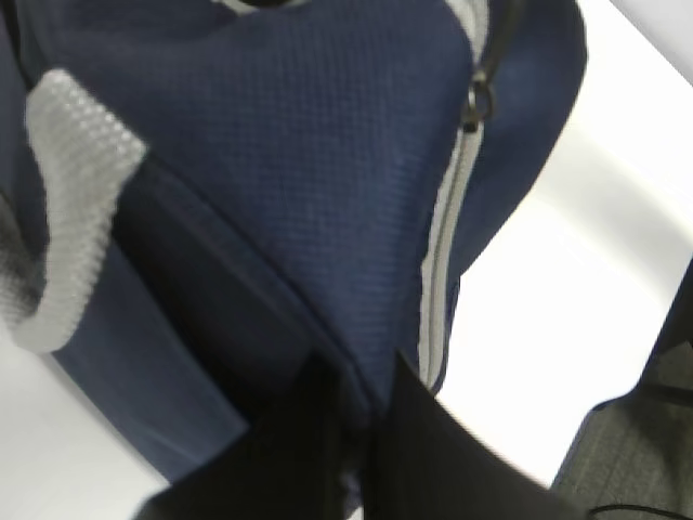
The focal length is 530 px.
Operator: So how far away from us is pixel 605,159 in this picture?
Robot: About 45.5 cm.
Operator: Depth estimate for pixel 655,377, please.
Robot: About 132.5 cm.
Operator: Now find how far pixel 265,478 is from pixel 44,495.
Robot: About 21.4 cm.
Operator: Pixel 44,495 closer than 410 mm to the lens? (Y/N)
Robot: Y.
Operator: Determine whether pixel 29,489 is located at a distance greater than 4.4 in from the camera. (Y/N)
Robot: Y.
